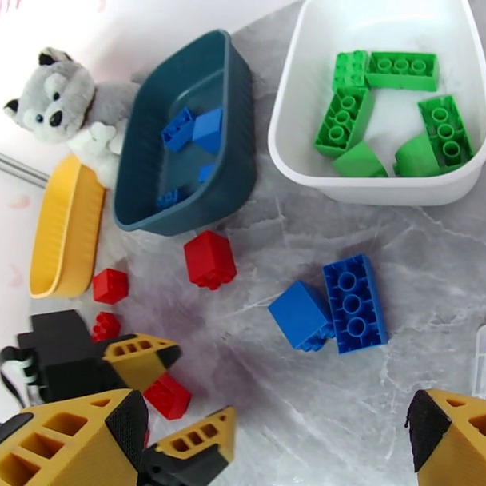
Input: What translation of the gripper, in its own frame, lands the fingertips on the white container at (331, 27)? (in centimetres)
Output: 5.8 cm to the right, 15.3 cm up, 31.0 cm forward
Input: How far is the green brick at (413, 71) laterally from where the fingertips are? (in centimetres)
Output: 11.5 cm to the right
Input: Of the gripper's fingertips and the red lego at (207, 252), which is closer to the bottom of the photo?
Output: The gripper's fingertips
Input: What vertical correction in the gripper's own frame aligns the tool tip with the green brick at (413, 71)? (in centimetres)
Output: 10.6 cm up
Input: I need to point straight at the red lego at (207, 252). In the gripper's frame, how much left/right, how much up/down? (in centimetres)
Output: 6.0 cm to the left, 5.3 cm down
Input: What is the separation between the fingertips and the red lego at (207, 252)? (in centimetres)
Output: Approx. 21.3 cm
